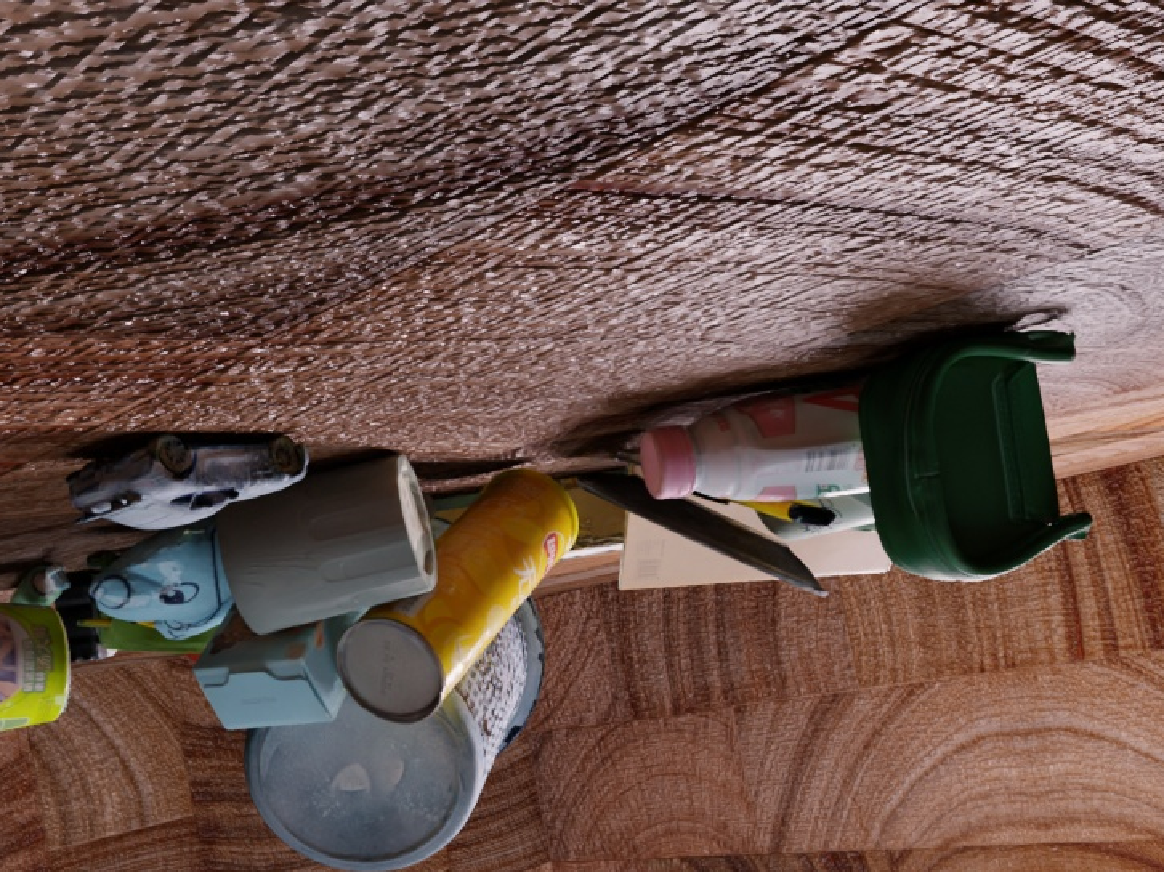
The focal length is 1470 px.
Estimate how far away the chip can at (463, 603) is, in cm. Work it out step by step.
Edges: (565, 488), (357, 703)
Physical span across the view ≈ 18.5 cm
Apparent span = √((565 - 357)² + (703 - 488)²) = 299 px
Distance = focal length · physical span / apparent span = 1470 · 18.5 / 299 = 91.0 cm
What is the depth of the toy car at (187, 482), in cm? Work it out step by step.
Edges: (80, 520), (293, 439)
Physical span across the view ≈ 10.4 cm
Apparent span = √((293 - 80)² + (520 - 439)²) = 228 px
Distance = focal length · physical span / apparent span = 1470 · 10.4 / 228 = 67.1 cm
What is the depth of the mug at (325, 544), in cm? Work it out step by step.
Edges: (224, 572), (428, 519)
Physical span across the view ≈ 12.0 cm
Apparent span = √((428 - 224)² + (572 - 519)²) = 211 px
Distance = focal length · physical span / apparent span = 1470 · 12.0 / 211 = 83.6 cm
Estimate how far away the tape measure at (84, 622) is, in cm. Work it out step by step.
Edges: (66, 574), (95, 661)
Physical span across the view ≈ 7.0 cm
Apparent span = √((95 - 66)² + (661 - 574)²) = 92 px
Distance = focal length · physical span / apparent span = 1470 · 7.0 / 92 = 111.8 cm
